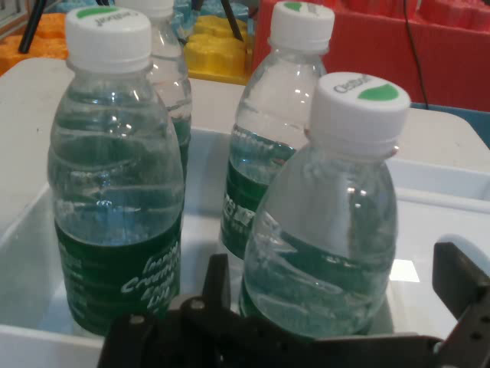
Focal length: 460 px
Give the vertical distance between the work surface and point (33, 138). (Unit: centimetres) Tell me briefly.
Measured up from the work surface, point (33, 138) is at 0.0 centimetres.
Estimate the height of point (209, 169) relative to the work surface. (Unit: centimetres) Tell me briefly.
Point (209, 169) is 4.6 centimetres above the work surface.
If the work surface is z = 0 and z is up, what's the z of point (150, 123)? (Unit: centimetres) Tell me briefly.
Measured up from the work surface, point (150, 123) is at 15.1 centimetres.
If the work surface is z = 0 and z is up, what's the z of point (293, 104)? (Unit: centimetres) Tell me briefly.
Relative to the work surface, the height of point (293, 104) is 14.3 centimetres.
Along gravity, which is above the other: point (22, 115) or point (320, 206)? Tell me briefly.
The one that's higher is point (320, 206).
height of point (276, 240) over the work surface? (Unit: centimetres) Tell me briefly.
Measured up from the work surface, point (276, 240) is at 13.2 centimetres.
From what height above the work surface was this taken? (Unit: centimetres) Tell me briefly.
The camera is 24.4 centimetres above the work surface.
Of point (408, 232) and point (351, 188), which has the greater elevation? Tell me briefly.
Of point (408, 232) and point (351, 188), point (351, 188) is higher.
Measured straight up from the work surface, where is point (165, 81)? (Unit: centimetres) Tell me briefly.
Measured up from the work surface, point (165, 81) is at 13.8 centimetres.
